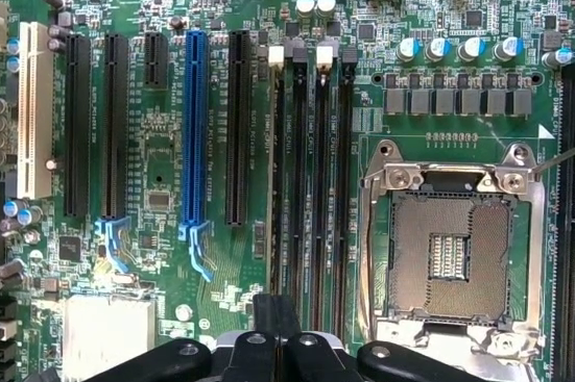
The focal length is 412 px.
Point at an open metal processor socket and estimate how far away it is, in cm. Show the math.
Pixel: (451, 241)
Edges: (361, 260), (542, 266)
Apparent span = sqrt((542 - 361)**2 + (266 - 260)**2) = 181 px
Actual span ~ 7.7 cm
Distance = focal length * actual span / apparent span = 412 * 7.7 / 181 = 17.5 cm
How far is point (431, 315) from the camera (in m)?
0.183
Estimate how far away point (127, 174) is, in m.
0.207
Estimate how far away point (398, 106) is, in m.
0.180
